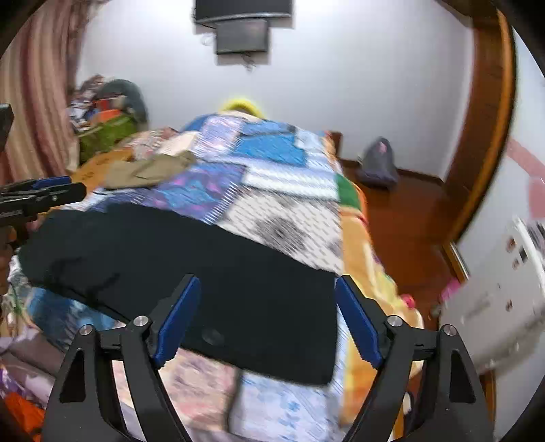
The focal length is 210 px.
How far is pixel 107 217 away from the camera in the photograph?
0.32m

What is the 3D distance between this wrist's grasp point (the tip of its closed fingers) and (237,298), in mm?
118

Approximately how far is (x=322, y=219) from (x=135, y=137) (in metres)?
1.34

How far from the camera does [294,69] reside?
4.218ft

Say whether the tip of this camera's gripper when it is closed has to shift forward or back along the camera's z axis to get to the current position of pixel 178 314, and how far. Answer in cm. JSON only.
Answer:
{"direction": "back", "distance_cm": 5.0}

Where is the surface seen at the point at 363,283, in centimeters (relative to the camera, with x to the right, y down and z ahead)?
(16.4, 9.6, 31.9)

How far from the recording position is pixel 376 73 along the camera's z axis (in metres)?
1.19

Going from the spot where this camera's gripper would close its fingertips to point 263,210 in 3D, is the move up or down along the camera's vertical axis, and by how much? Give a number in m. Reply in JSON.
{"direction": "up", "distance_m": 0.068}

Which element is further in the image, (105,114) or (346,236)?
(105,114)

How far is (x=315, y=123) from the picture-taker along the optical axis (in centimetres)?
158.7

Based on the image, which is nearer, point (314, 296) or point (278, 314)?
point (278, 314)

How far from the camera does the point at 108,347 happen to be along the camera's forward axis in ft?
0.17

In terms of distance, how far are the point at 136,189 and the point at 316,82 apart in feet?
4.99

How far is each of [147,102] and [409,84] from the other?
2333 mm

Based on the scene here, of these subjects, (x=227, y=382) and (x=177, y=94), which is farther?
(x=177, y=94)

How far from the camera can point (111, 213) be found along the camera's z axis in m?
0.33

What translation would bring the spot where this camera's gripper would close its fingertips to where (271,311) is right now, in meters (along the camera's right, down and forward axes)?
(0.006, 0.065, 0.105)

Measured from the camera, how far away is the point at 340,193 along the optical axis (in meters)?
0.51

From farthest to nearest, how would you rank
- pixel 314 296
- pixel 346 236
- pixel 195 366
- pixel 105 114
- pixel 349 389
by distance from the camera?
pixel 105 114
pixel 346 236
pixel 314 296
pixel 349 389
pixel 195 366

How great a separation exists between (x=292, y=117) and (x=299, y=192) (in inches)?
53.55

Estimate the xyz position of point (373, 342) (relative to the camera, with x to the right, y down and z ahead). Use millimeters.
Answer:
(40, 43, 62)

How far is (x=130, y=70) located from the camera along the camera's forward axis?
1.23 m

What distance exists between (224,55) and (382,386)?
1864 mm

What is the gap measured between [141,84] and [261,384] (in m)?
2.19

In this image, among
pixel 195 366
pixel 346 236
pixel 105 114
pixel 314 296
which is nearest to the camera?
pixel 195 366

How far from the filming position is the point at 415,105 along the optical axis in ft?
4.21

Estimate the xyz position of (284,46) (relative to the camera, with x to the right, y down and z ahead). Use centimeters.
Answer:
(13.9, -136.5, 115.8)
